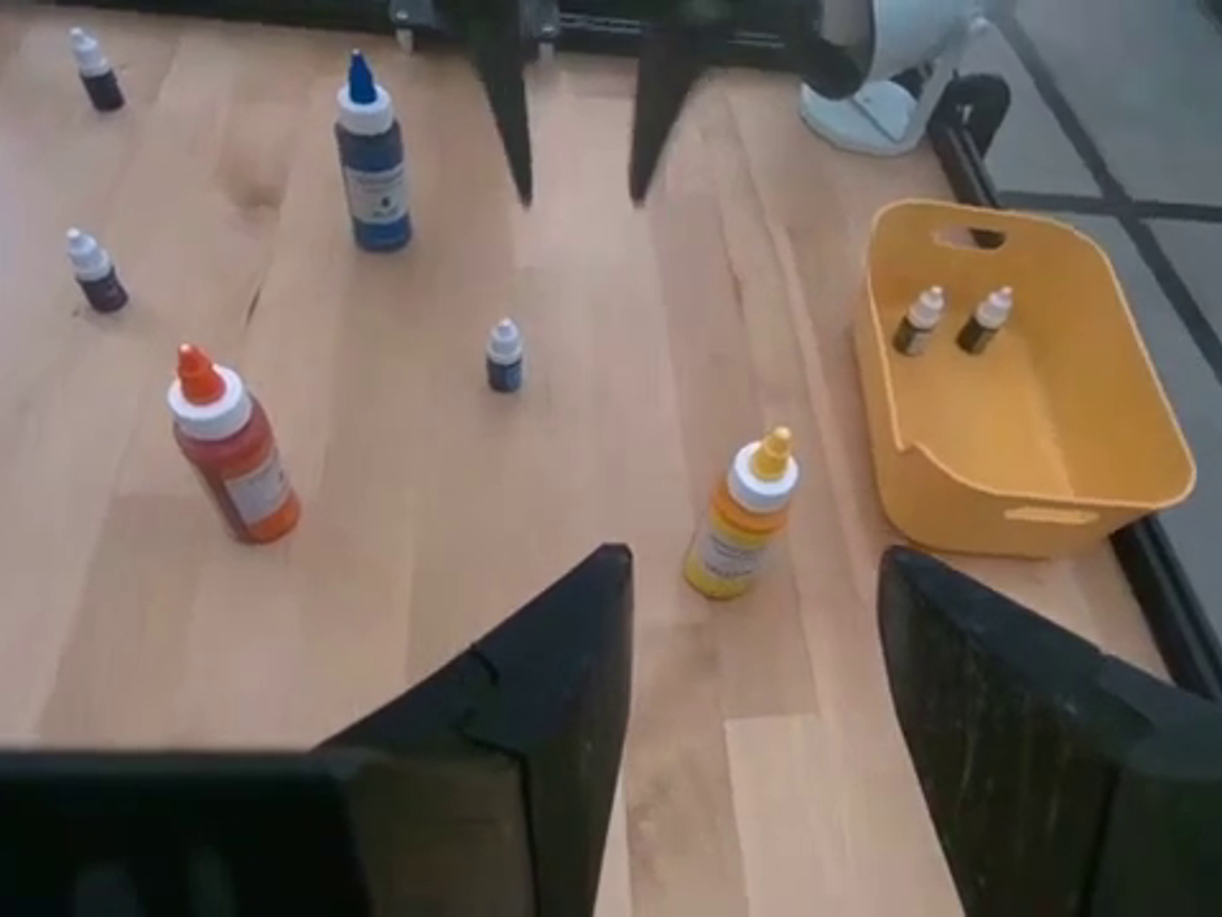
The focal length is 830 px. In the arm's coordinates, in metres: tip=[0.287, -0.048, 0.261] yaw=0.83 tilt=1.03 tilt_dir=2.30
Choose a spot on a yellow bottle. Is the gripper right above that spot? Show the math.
Yellow bottle: at (744, 523)
Where the gripper would land: below the picture
Gap right in the picture: about 0.056 m
Gap up in the picture: about 0.139 m
Picture right, in the arm's axes = (cos(yaw), sin(yaw)) = (cos(0.83), sin(0.83)) = (0.675, 0.738)
Picture up, in the arm's axes = (-sin(yaw), cos(yaw)) = (-0.738, 0.675)
Move = gap right * picture right + gap up * picture up = 0.056 * (0.675, 0.738) + 0.139 * (-0.738, 0.675) = (-0.065, 0.135) m
New position = tip + move = (0.287, -0.048) + (-0.065, 0.135) = (0.222, 0.087) m
Distance to move = sqrt((-0.065)^2 + 0.135^2) = 0.150 m
Lined up (within 0.02 m)? 0.150 >= 0.02, so no
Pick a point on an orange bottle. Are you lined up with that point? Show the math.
Orange bottle: at (222, 429)
Where the gripper would land: below the picture
Gap right in the picture: about -0.155 m
Gap up in the picture: about 0.151 m
Picture right, in the arm's axes = (cos(yaw), sin(yaw)) = (cos(0.83), sin(0.83)) = (0.675, 0.738)
Picture up, in the arm's axes = (-sin(yaw), cos(yaw)) = (-0.738, 0.675)
Move = gap right * picture right + gap up * picture up = -0.155 * (0.675, 0.738) + 0.151 * (-0.738, 0.675) = (-0.216, -0.012) m
New position = tip + move = (0.287, -0.048) + (-0.216, -0.012) = (0.071, -0.060) m
Distance to move = sqrt((-0.216)^2 + (-0.012)^2) = 0.216 m
Lined up (within 0.02 m)? 0.216 >= 0.02, so no
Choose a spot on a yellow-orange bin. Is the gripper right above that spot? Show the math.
Yellow-orange bin: at (1032, 454)
Where the gripper would land: below the picture
Gap right in the picture: about 0.253 m
Gap up in the picture: about 0.248 m
Picture right, in the arm's axes = (cos(yaw), sin(yaw)) = (cos(0.83), sin(0.83)) = (0.675, 0.738)
Picture up, in the arm's axes = (-sin(yaw), cos(yaw)) = (-0.738, 0.675)
Move = gap right * picture right + gap up * picture up = 0.253 * (0.675, 0.738) + 0.248 * (-0.738, 0.675) = (-0.012, 0.354) m
New position = tip + move = (0.287, -0.048) + (-0.012, 0.354) = (0.275, 0.306) m
Distance to move = sqrt((-0.012)^2 + 0.354^2) = 0.354 m
Lined up (within 0.02 m)? 0.354 >= 0.02, so no
